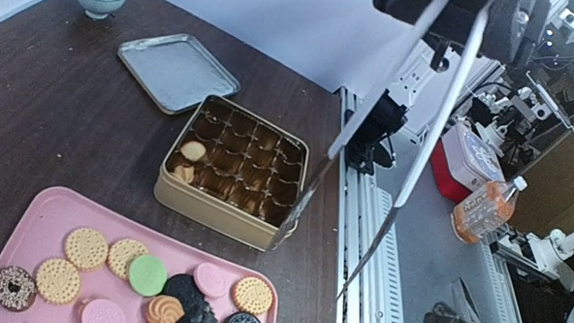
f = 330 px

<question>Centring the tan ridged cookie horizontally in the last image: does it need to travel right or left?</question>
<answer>Right.</answer>
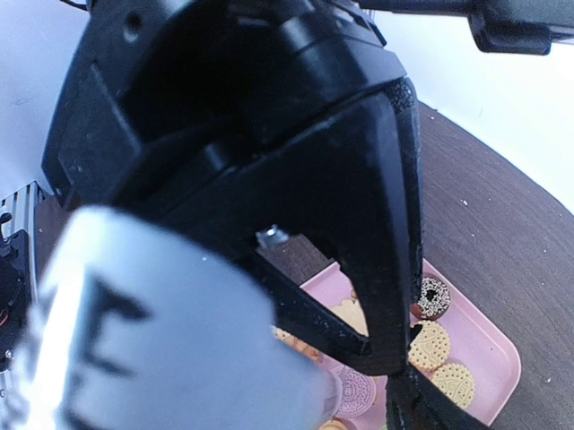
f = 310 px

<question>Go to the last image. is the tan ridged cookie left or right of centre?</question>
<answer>Right.</answer>
